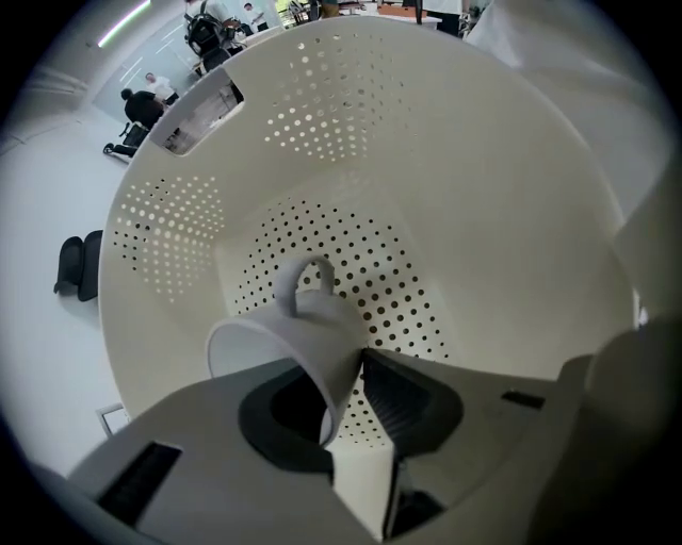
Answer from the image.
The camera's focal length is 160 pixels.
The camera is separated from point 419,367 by 7 centimetres.
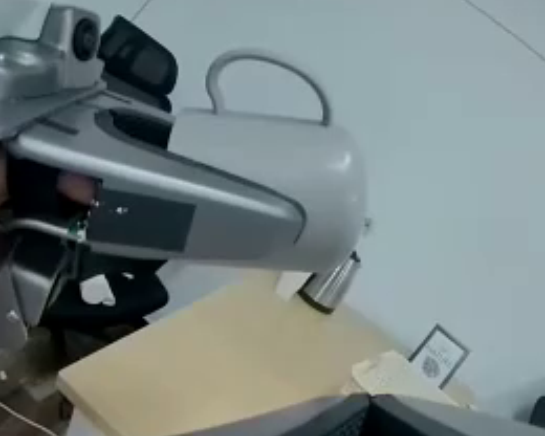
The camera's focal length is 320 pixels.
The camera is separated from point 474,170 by 109 centimetres.
